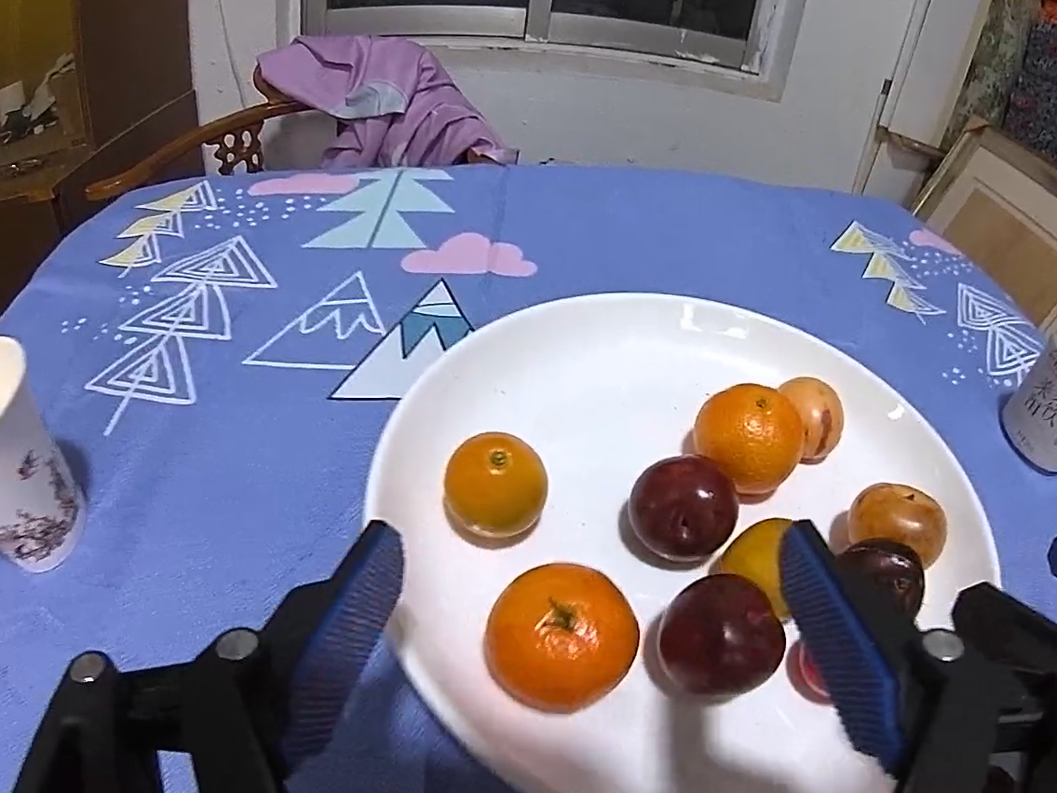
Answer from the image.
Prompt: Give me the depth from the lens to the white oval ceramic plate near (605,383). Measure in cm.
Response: about 27.9 cm

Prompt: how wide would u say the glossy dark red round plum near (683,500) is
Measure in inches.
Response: about 1.6 in

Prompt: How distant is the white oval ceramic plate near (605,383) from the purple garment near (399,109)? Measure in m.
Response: about 0.787 m

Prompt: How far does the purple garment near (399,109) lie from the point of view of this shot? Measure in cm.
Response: about 83.7 cm

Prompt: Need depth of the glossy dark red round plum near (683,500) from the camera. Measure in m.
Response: about 0.196 m

